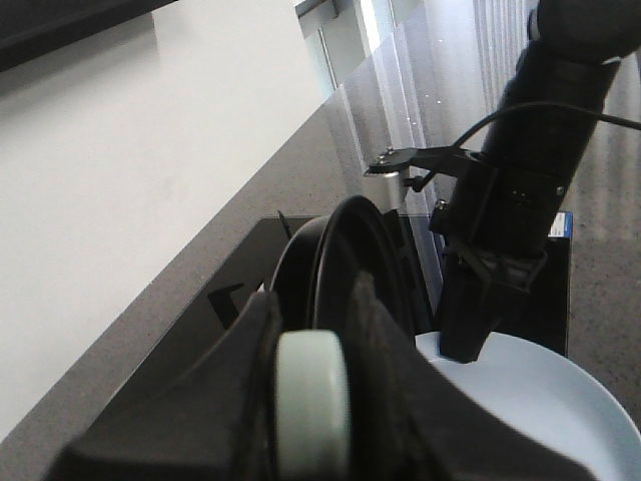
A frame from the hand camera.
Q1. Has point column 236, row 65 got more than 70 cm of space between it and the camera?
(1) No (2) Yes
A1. 2

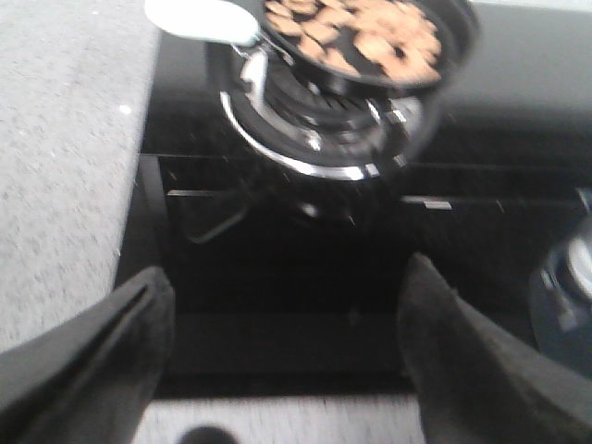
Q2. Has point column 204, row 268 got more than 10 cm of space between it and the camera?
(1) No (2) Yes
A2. 2

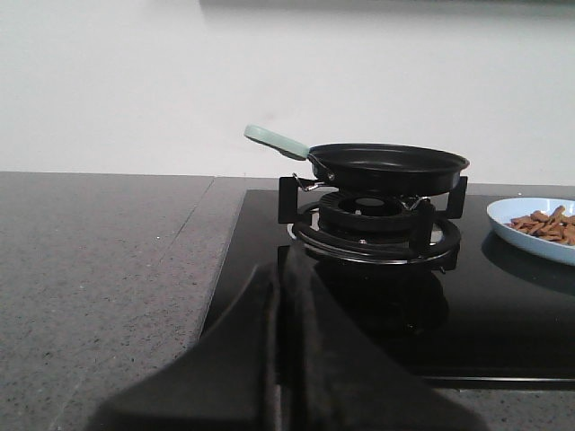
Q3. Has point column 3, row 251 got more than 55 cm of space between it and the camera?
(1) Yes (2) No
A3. 2

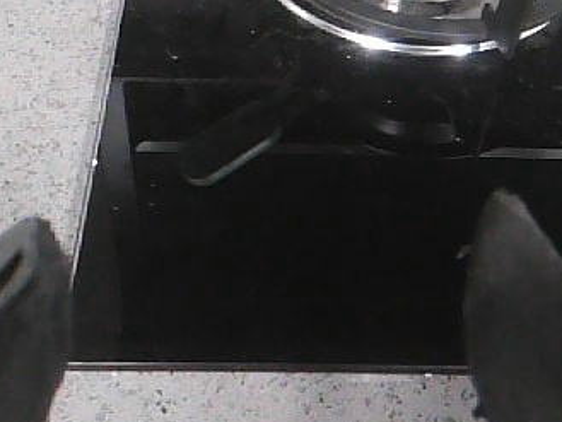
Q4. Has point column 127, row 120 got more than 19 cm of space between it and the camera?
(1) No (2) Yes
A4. 2

